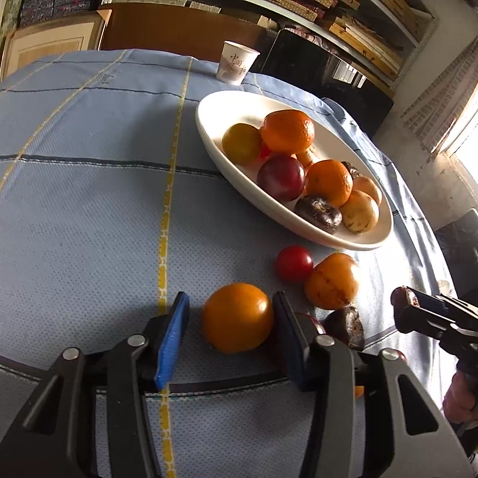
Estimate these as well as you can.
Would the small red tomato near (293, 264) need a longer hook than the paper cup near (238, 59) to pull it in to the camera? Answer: No.
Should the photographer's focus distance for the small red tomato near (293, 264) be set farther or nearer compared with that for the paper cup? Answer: Nearer.
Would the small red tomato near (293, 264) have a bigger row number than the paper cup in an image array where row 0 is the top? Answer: Yes.
